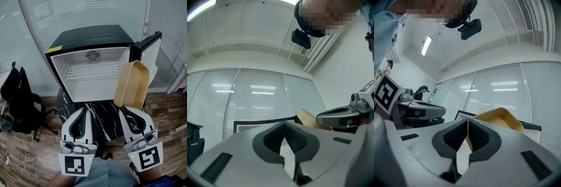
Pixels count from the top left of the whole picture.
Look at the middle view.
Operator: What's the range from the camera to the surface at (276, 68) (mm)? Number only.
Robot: 1537
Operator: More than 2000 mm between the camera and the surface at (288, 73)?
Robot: No.
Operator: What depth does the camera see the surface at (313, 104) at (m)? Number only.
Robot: 1.195
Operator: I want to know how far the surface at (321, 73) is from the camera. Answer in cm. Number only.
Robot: 160.3
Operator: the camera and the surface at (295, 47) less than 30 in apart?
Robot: No.
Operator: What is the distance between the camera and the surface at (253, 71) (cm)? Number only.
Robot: 124.0
